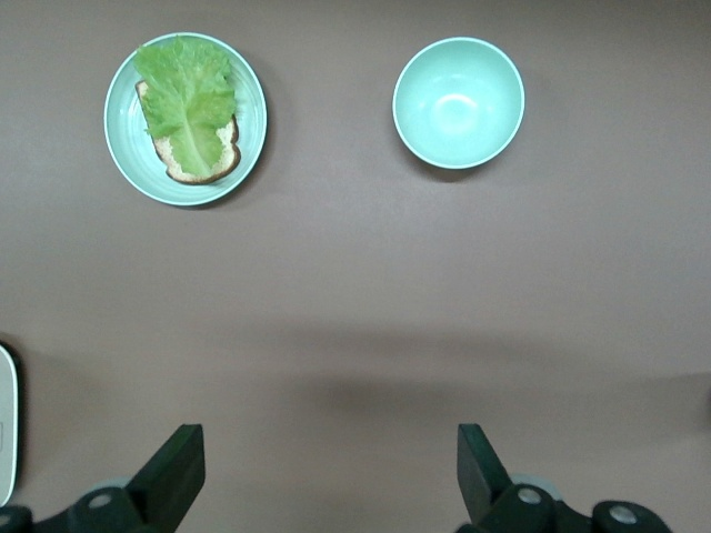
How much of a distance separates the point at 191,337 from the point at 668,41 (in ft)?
2.14

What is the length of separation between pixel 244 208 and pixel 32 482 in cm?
47.3

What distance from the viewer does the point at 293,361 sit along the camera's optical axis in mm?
533

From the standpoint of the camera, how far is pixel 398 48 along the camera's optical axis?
0.50 m

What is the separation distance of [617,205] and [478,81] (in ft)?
0.70

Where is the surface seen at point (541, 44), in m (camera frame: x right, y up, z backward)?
(0.207, 0.257, -0.484)

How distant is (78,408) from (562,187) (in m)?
0.67

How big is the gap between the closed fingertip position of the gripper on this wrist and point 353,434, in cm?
39.4

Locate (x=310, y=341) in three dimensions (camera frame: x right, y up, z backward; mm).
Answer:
(-60, -86, -529)

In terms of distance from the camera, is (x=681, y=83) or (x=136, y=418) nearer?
(x=681, y=83)

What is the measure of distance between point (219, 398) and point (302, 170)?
0.998ft

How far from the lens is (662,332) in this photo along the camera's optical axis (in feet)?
1.61

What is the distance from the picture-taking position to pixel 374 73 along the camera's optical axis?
19.76 inches

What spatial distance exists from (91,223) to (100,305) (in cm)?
10.6

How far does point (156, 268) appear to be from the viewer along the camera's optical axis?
1.775ft

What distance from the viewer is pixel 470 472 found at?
13.2 centimetres

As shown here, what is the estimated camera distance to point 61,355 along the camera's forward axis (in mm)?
561

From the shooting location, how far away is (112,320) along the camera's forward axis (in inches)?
21.69

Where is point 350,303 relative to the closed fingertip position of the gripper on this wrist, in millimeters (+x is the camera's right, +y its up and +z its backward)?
(0, 23, -358)

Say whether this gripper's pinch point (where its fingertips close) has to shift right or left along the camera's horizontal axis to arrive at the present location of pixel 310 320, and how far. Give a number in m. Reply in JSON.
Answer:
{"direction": "left", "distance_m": 0.049}

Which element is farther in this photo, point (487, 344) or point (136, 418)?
point (136, 418)

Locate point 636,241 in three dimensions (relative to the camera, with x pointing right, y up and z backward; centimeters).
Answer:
(31.7, 3.4, -48.8)

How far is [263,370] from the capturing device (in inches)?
21.15

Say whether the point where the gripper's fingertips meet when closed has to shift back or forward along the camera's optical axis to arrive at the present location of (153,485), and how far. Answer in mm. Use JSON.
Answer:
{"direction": "back", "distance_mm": 50}

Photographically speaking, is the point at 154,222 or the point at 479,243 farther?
the point at 154,222
